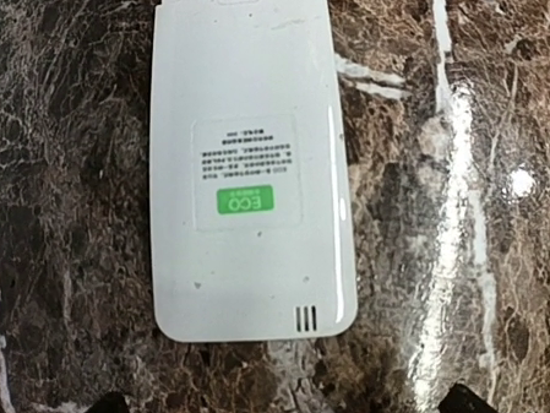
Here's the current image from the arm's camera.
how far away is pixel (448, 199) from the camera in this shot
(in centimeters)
Somewhere near 12 centimeters.
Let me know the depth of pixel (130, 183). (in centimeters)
It's 13 centimeters away.
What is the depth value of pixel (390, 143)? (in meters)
0.13 meters, roughly.
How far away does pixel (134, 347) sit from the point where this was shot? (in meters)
I'd say 0.12 meters.
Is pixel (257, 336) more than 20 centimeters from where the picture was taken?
no
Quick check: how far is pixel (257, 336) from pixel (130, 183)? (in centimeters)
Estimated: 6 centimeters.
